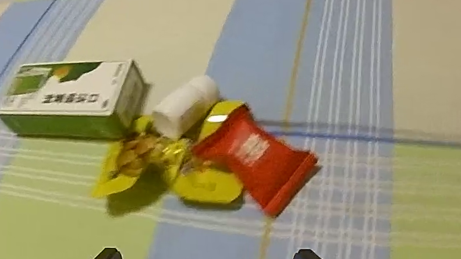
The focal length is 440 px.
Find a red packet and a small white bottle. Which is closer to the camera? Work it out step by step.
Red packet: at (271, 169), depth: about 26.7 cm
Small white bottle: at (187, 104), depth: about 29.5 cm
Compare the depths: 26.7 < 29.5
Closer to the camera: red packet
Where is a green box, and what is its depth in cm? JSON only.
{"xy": [67, 99], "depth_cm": 32.0}
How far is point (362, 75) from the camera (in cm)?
31.3
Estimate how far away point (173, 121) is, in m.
0.290
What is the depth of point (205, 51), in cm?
36.2
